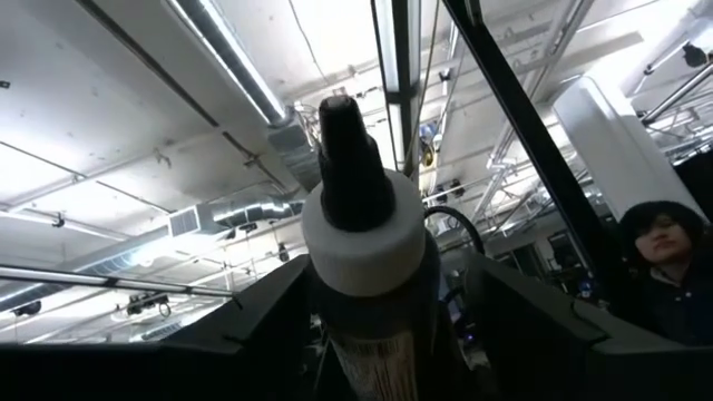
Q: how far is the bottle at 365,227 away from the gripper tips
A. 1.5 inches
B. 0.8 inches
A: A.
